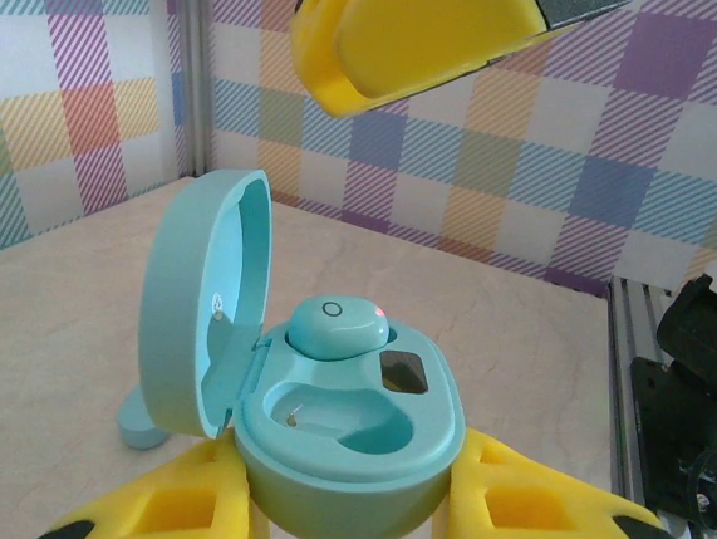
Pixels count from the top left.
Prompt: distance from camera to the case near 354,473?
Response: About 6.7 cm

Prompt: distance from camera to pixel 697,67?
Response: About 60.2 cm

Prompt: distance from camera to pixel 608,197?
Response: About 69.7 cm

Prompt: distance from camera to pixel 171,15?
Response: About 78.6 cm

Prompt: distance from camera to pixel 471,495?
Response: About 6.5 cm

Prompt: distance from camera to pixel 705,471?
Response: About 40.8 cm

